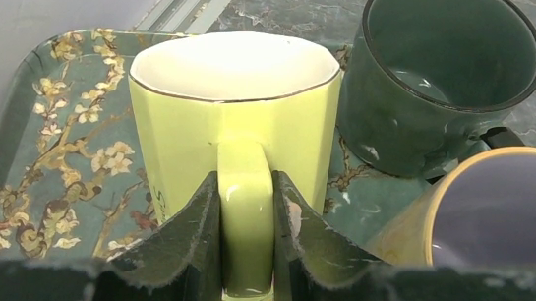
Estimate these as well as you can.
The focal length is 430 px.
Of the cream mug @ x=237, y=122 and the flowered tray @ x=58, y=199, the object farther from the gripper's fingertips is the flowered tray.
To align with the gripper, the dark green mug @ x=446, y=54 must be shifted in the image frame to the left.
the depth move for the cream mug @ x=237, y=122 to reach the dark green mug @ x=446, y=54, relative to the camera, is farther
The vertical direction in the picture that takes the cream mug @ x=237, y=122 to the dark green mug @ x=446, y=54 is up.
